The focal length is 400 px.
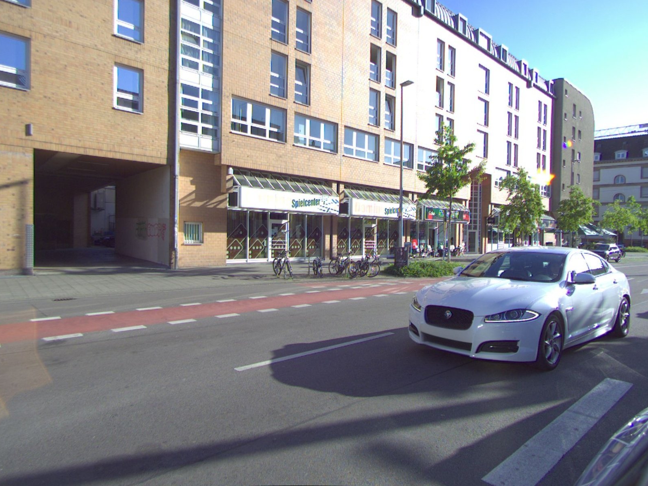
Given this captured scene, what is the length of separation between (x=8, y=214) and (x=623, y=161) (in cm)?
8829

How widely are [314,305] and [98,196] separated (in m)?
32.1

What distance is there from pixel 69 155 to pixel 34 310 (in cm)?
971

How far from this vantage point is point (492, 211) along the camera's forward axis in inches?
1502

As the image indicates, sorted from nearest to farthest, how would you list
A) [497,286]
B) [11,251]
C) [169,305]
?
[497,286] < [169,305] < [11,251]

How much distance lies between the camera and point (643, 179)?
236ft

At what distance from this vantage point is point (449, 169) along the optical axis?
829 inches

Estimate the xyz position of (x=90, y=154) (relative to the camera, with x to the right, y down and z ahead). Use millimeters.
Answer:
(-9212, -3336, 15284)

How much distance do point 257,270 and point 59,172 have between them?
1229 cm

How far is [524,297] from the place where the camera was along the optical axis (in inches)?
196

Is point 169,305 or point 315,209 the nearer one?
point 169,305

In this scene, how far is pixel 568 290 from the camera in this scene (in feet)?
17.6

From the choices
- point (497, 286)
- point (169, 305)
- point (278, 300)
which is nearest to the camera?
point (497, 286)

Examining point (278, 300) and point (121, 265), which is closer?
point (278, 300)

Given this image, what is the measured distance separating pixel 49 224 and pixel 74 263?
1156cm

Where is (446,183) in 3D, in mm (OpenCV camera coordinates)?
(6635, -3112, 22307)

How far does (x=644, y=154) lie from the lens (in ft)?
235

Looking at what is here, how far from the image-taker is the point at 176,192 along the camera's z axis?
1693 cm

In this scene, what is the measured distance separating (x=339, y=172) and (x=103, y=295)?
52.5 feet

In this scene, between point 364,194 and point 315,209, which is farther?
point 364,194

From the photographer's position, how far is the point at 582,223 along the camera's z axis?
4129 cm

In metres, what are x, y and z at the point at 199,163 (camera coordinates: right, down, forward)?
(-5.86, -3.60, 18.47)

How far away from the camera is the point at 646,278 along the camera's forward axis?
58.7 ft
